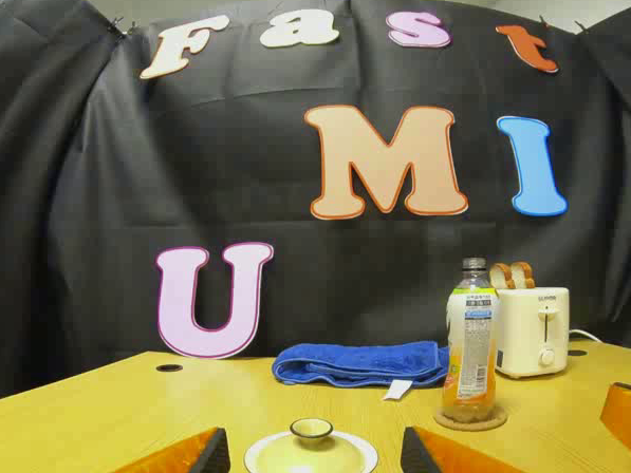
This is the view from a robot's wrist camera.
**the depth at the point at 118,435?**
262 millimetres

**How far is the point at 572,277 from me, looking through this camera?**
637 millimetres

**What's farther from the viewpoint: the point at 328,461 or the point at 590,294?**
the point at 590,294

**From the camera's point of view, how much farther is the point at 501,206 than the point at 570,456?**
522 millimetres

